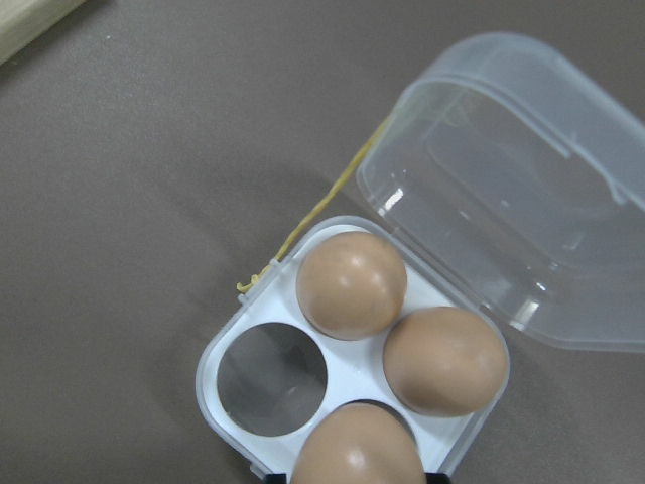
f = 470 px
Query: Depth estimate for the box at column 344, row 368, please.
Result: 187 mm
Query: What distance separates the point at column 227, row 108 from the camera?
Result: 238 mm
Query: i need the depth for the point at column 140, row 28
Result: 240 mm
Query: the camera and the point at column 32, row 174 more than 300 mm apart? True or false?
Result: False
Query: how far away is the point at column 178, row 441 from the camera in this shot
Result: 197 mm
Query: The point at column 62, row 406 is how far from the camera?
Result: 193 mm
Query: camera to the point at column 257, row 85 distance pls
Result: 244 mm
